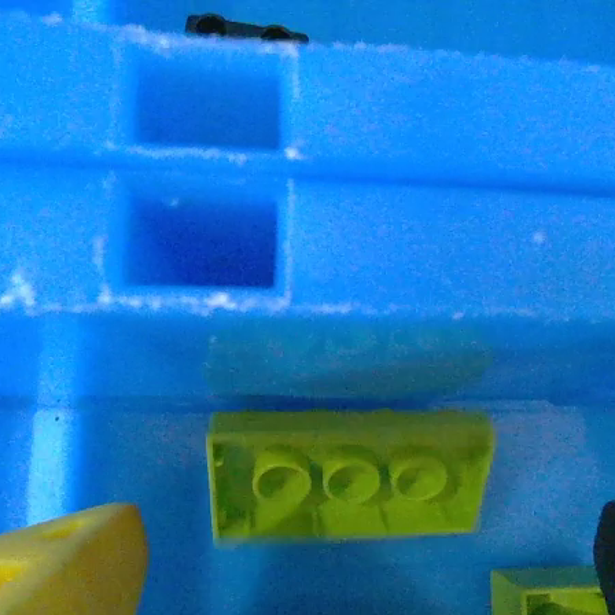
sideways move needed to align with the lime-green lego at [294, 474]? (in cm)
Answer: left 1.8
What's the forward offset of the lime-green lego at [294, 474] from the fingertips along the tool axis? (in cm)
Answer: 2.8
